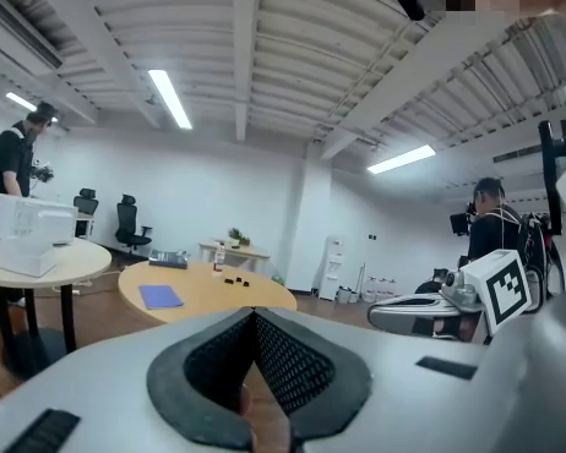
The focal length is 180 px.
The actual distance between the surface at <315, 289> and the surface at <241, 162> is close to 2.9 metres.
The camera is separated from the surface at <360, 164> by 4.0 metres.
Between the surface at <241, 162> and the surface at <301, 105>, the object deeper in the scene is the surface at <241, 162>.
